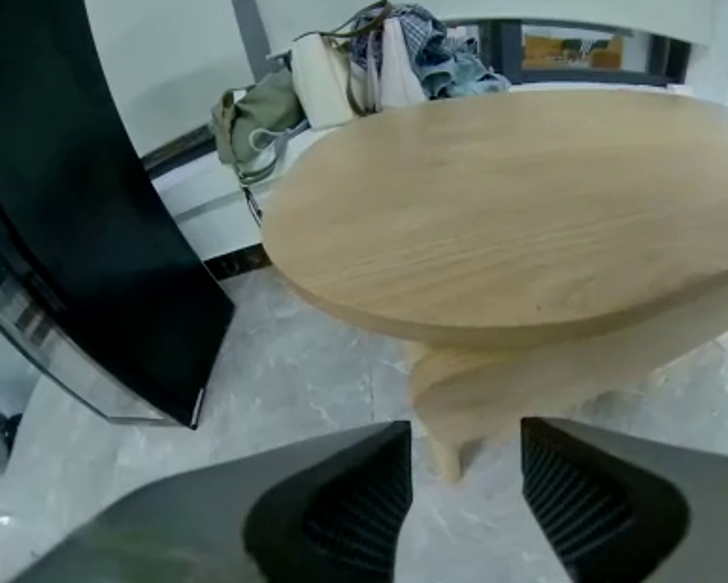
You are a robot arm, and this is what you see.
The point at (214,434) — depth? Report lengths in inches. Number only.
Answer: 25
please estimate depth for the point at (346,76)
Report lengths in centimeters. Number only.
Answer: 64
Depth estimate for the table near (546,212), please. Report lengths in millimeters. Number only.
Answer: 129
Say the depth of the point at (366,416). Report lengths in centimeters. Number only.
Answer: 55
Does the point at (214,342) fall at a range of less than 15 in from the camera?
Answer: No.
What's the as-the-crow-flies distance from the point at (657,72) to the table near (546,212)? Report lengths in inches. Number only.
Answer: 63
